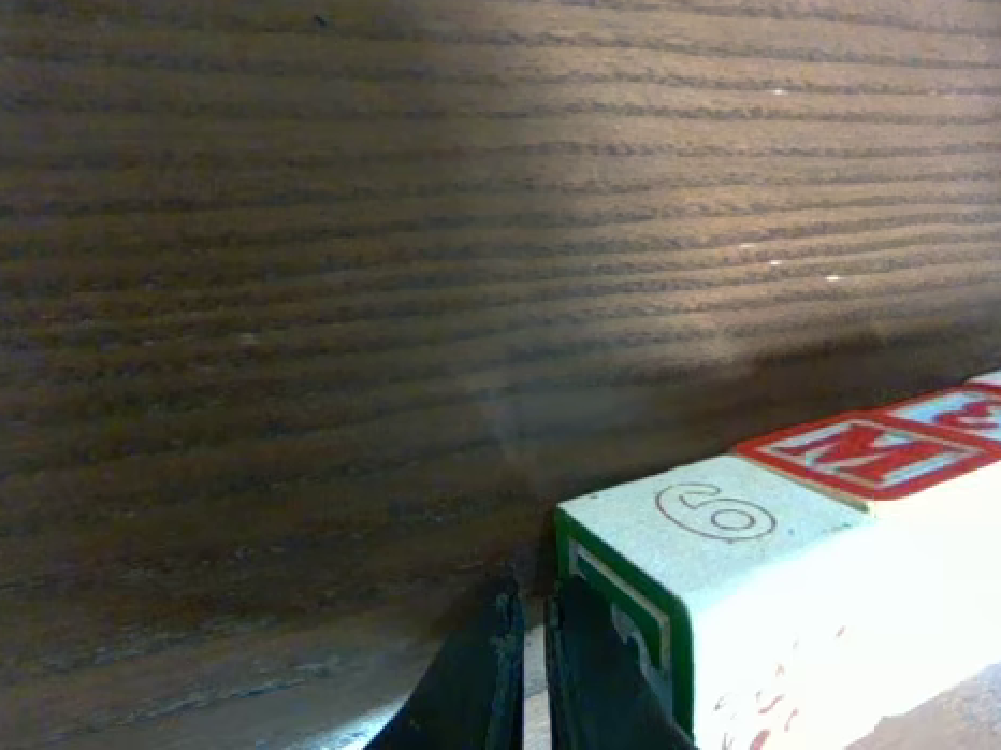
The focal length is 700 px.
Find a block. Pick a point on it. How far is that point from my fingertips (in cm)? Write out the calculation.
Where the fingertips would meet: pixel (529, 611), depth ≈ 9.5 cm
Block: pixel (748, 574), depth ≈ 7.8 cm
Forward = object depth − fingertip depth = 7.8 − 9.5 = -1.7 cm
Right of the fingertips ≈ 2.5 cm
Down from the fingertips ≈ -1.0 cm
Straight-line distance = √(forward² + right² + down²) = √((-1.7)² + 2.5² + (-1.0)²) = 3.2 cm
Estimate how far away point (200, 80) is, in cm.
7.4
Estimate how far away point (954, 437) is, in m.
0.10
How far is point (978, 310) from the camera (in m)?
0.14
